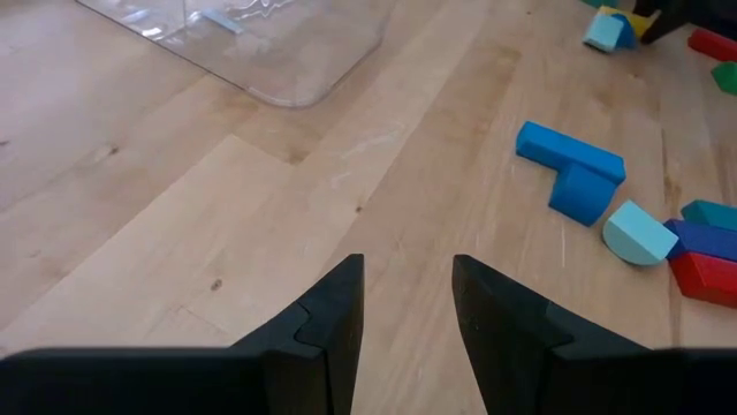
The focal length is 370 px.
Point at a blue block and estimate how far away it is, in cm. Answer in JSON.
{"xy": [546, 145], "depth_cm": 26.0}
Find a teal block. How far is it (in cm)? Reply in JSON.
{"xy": [638, 238], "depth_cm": 22.1}
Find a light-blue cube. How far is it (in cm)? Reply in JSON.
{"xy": [607, 27], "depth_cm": 39.0}
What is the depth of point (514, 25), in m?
0.387
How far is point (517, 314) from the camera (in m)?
0.069
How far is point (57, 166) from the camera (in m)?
0.191
